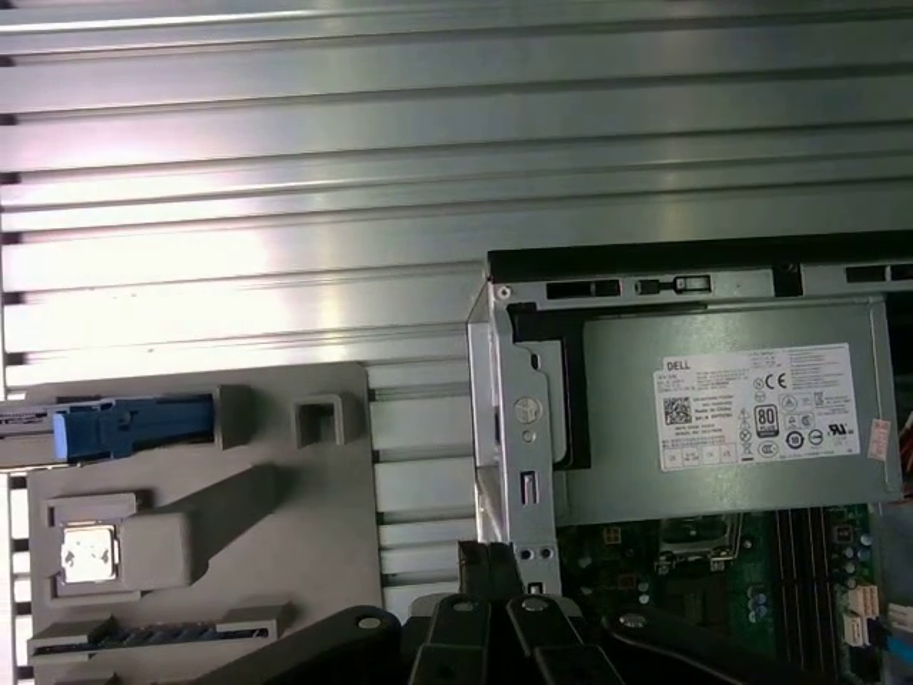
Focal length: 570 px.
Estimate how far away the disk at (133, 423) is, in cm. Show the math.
Actual span ≈ 2.4 cm
Edge pixels: (131, 398), (136, 452)
Apparent span = √((136 - 131)² + (452 - 398)²) = 54 px
Depth = focal length × actual span / apparent span = 570 × 2.4 / 54 = 25.3 cm
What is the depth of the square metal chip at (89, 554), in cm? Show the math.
Actual span ≈ 3.5 cm
Edge pixels: (89, 525), (89, 582)
Apparent span = 582 - 525 = 57 px
Depth = focal length × actual span / apparent span = 570 × 3.5 / 57 = 35.0 cm
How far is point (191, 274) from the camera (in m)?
0.37
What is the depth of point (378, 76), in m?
0.38
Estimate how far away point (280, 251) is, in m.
0.37
